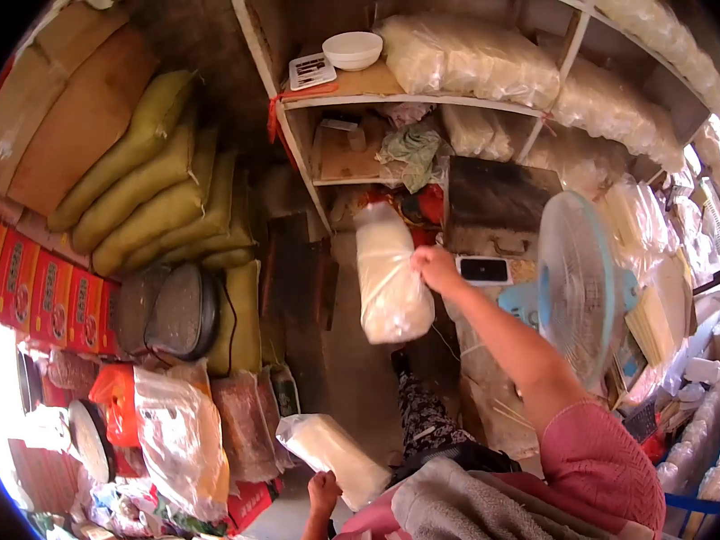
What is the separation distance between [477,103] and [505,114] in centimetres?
35.4

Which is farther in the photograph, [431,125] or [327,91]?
[431,125]

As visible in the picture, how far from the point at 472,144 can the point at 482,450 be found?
3.052 ft

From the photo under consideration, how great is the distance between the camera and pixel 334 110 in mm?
1106

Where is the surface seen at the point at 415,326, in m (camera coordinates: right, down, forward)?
(0.108, 0.110, 0.525)

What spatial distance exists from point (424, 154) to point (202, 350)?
1.02 metres

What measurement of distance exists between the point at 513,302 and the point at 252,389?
90.5 centimetres

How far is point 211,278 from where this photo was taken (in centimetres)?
86.5

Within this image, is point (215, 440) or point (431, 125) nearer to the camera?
point (215, 440)

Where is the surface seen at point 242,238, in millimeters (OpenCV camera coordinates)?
(-469, -128, 1033)

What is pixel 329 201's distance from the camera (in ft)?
4.61

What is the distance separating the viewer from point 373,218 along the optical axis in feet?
2.15

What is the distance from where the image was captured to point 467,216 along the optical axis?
689 mm

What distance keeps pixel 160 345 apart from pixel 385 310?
0.81 meters

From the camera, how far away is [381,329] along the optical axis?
52.8 cm

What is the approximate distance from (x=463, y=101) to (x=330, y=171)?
1.789 feet

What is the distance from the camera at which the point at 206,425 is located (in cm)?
60.7

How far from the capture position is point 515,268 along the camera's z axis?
83.9cm

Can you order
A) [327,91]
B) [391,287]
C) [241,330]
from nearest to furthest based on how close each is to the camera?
[391,287], [327,91], [241,330]

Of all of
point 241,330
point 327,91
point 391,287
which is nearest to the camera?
point 391,287

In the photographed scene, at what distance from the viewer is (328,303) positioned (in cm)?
125.8

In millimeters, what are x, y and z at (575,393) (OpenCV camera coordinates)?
(232, 134, 211)
